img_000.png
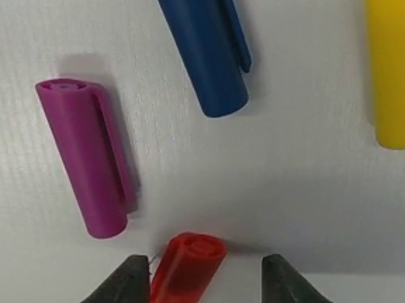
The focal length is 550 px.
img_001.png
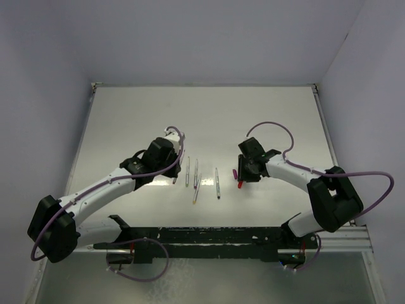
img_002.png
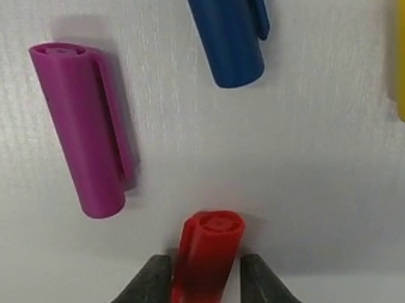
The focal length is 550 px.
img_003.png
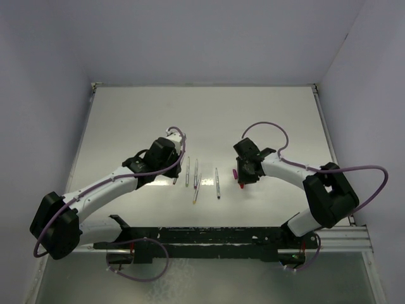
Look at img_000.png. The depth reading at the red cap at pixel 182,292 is 6 inches.
